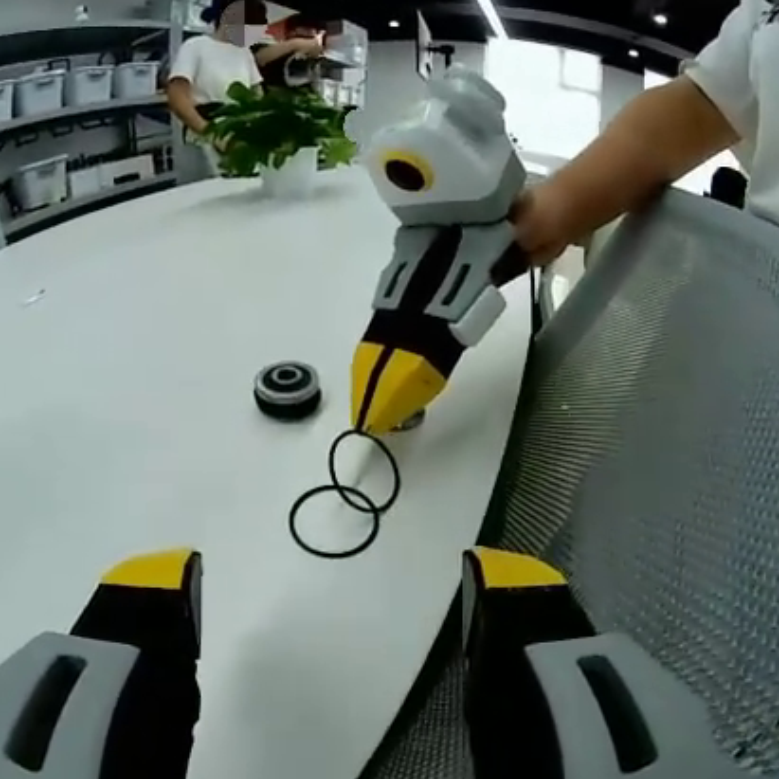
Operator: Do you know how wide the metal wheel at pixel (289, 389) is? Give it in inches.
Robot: About 1.6 inches.
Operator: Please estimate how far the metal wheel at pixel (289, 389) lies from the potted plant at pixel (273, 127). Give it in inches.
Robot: That's roughly 30.5 inches.
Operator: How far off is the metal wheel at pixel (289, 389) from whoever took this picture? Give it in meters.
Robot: About 0.247 meters from the camera.
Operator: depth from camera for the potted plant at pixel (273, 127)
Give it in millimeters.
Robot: Roughly 769 millimeters.
